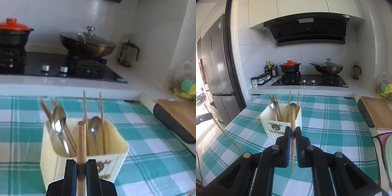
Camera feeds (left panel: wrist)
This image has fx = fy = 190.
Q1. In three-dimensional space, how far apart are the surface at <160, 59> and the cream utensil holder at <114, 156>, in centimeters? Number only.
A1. 92

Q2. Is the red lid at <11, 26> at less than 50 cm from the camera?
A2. no

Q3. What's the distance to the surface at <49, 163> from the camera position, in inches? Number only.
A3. 14

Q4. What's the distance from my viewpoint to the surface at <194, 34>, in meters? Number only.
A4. 1.03

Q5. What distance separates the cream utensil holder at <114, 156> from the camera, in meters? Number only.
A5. 0.36

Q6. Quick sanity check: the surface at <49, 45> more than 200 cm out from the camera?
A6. no

